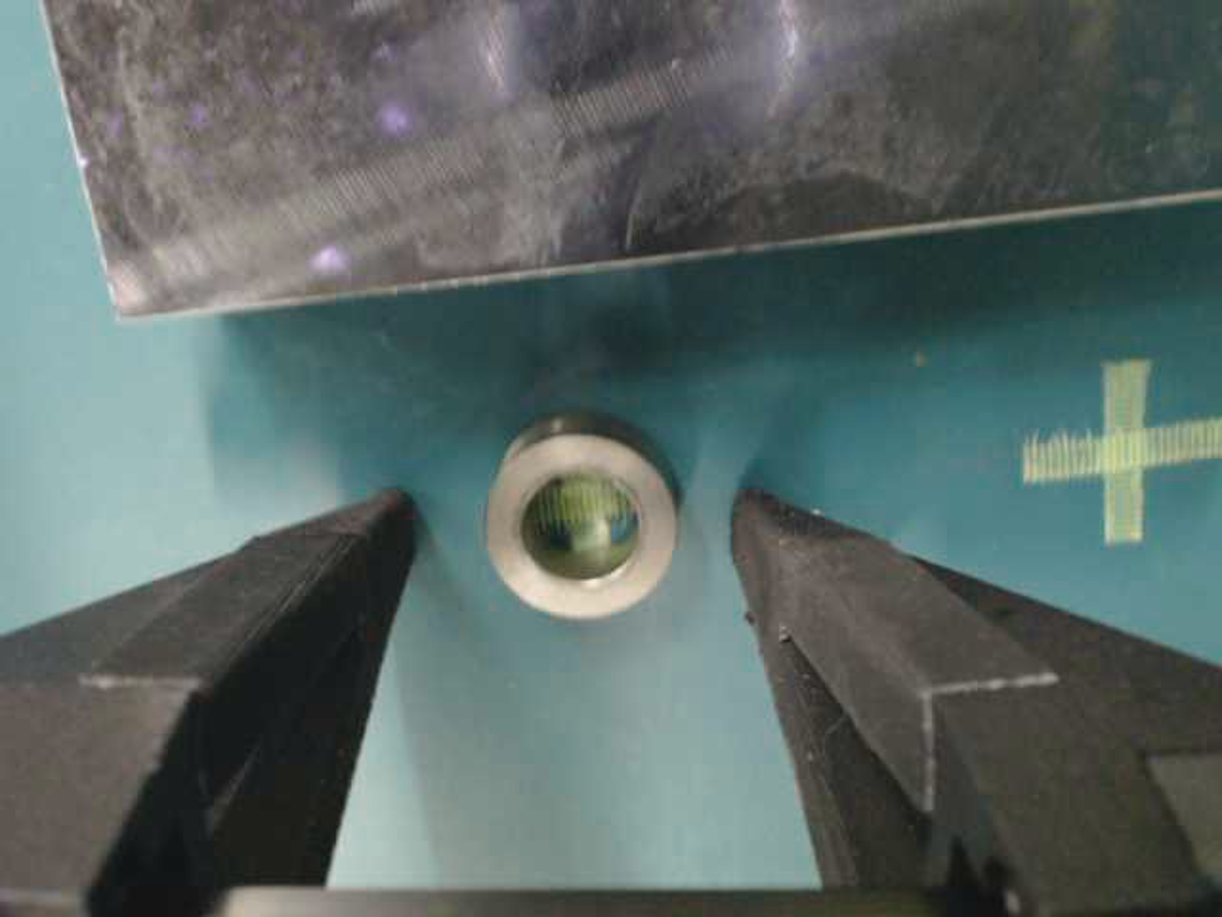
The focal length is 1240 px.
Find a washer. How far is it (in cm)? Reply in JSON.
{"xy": [583, 598], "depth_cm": 16.1}
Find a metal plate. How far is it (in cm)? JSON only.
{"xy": [575, 134], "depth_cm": 12.7}
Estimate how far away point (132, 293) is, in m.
0.133
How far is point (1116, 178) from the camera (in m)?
0.128
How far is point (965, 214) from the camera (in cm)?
12.9
